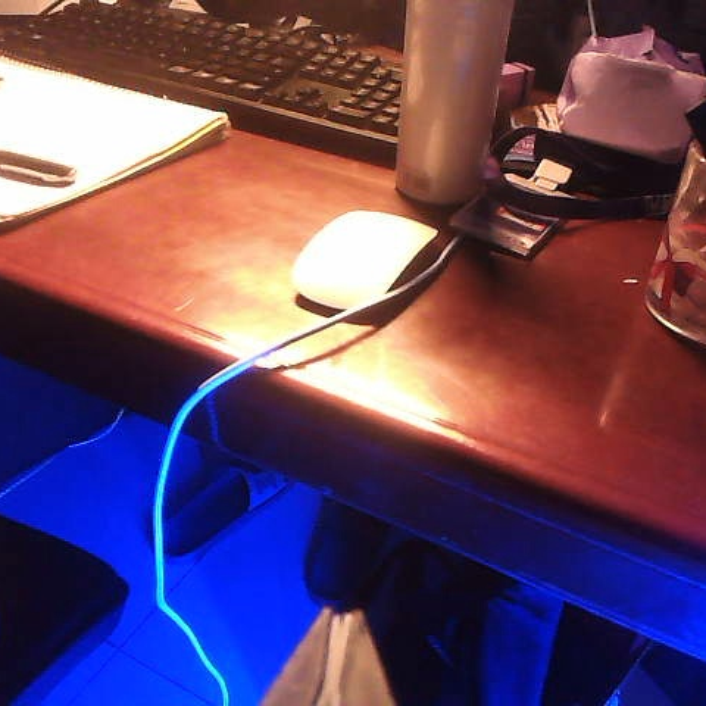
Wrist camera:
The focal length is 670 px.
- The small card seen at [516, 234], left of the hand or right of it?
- right
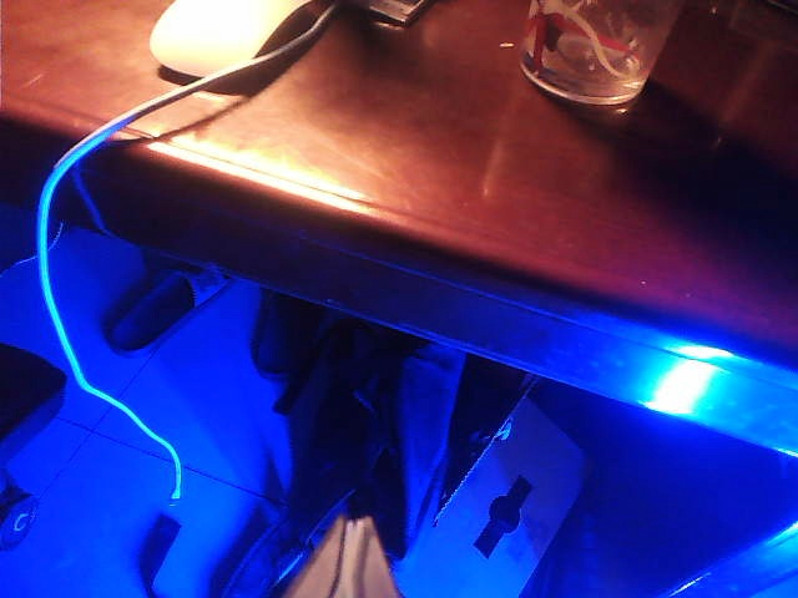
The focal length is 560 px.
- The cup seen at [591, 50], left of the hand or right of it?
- right
